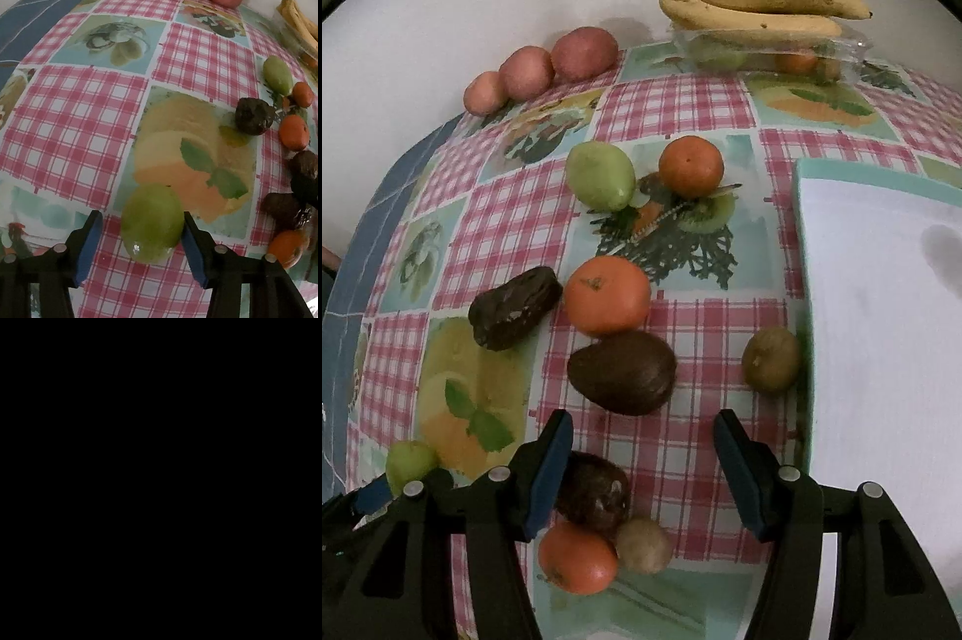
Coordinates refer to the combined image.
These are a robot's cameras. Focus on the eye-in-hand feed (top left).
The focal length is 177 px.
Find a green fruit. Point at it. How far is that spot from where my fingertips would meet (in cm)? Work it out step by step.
Where the fingertips would meet: at (137, 213), depth ≈ 13.1 cm
Green fruit: at (151, 228), depth ≈ 9.2 cm
Forward = object depth − fingertip depth = 9.2 − 13.1 = -3.9 cm
Right of the fingertips ≈ 0.7 cm
Down from the fingertips ≈ -0.2 cm
Total distance = √(forward² + right² + down²) = √((-3.9)² + 0.7² + (-0.2)²) = 4.0 cm
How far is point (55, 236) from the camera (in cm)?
12.1
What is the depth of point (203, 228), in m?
0.125
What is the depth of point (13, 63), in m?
0.162
